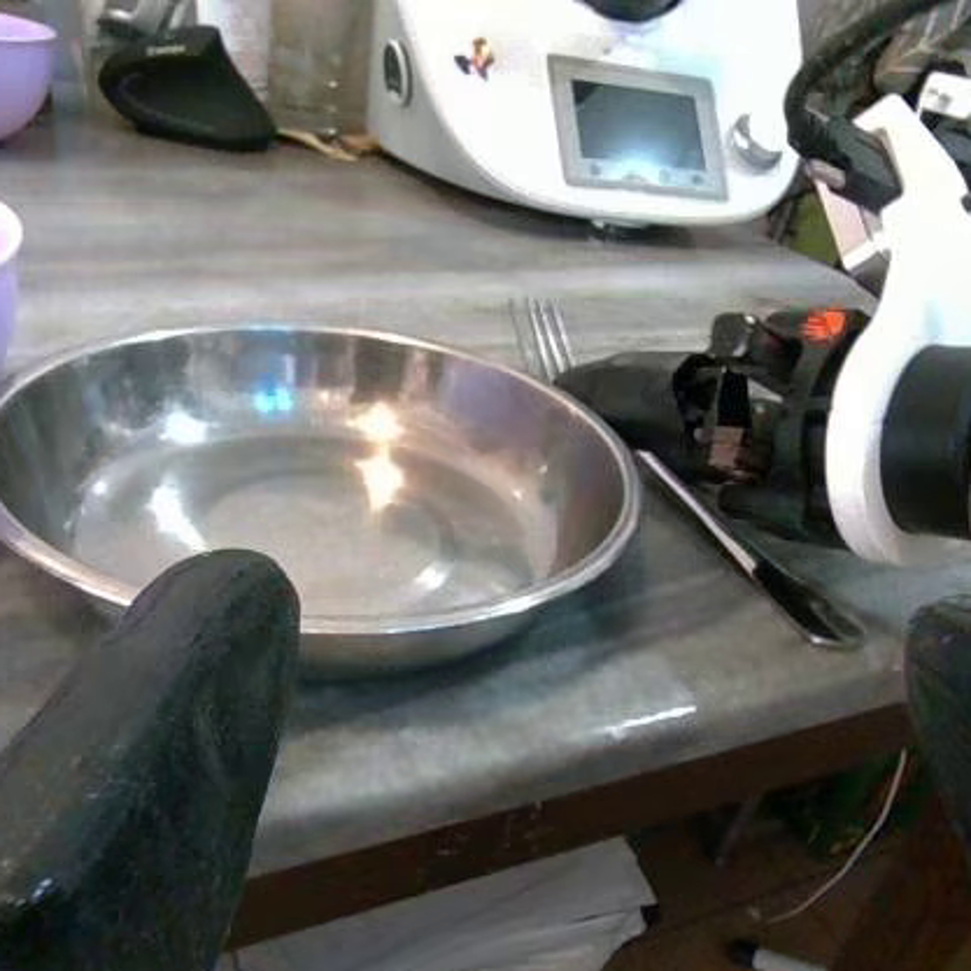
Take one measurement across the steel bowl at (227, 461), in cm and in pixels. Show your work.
Real size ≈ 14.5 cm
Edge pixels: (1, 389), (593, 579)
Apparent size = √((593 − 1)² + (579 − 389)²) = 622 px
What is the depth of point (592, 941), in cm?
74.4
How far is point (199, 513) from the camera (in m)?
0.249
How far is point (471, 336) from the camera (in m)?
0.407
